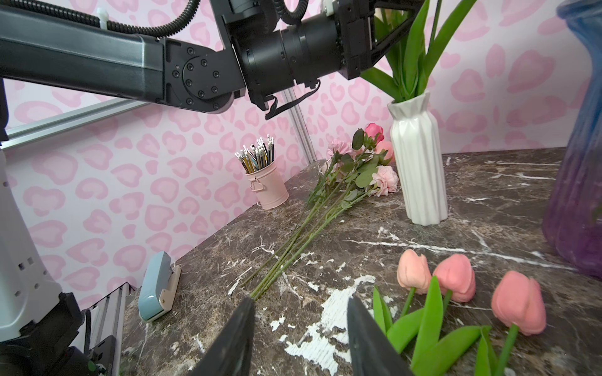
Lengthwise, the pale blue stapler comes in at around 0.137 m.
